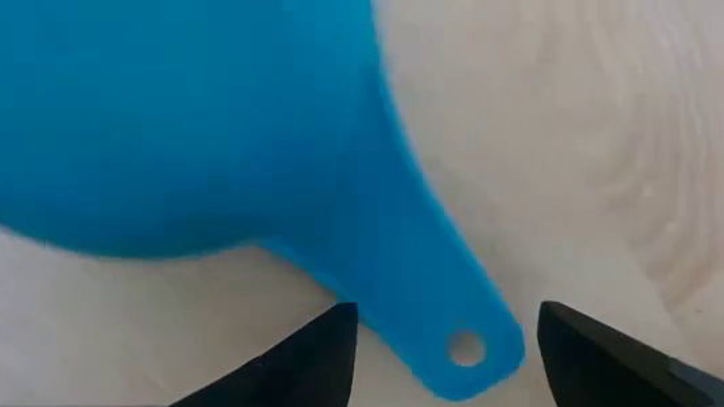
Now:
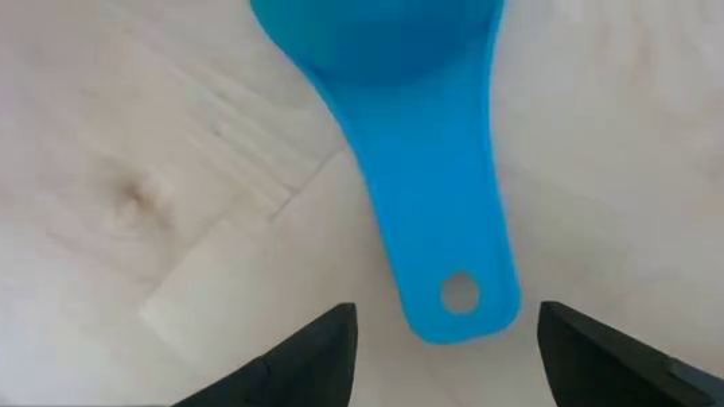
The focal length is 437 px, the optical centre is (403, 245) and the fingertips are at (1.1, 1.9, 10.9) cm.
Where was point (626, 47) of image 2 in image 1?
[530, 40]
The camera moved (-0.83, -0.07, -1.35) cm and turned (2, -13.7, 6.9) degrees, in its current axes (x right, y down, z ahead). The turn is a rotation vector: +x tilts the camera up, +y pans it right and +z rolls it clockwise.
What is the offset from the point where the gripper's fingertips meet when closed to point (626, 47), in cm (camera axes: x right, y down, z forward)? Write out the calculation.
Match in image 1: (530, 40)
Lens distortion: small
Corrected for the turn = (530, 40) rotated by (-2, 13.7, -6.9) degrees = (622, 18)
Disparity in y = 18 - 47 = -29 px
Pixels from centre = 18 - 245 = -227 px
Depth = (focal length * move down - pixels from centre * move ahead) / disparity = (437 * (-0.07) - (-227) * (-1.35)) / (-29) = (-30.59 - 306.45) / (-29) = -337.04 / (-29) = 11.6 cm
Right of the camera = (x - centre x) * depth / focal length = (626 - 403) * 11.6 / 437 = 5.9 cm
Down from the camera = (y - centre y) * depth / focal length = (47 - 245) * 11.6 / 437 = -5.3 cm
Offset = (right, down, depth) - fingertips = (5.9, -5.3, 11.6) - (1.1, 1.9, 10.9) = (4.8, -7.2, 0.7) cm
Would closing now pinch that exact spot? no
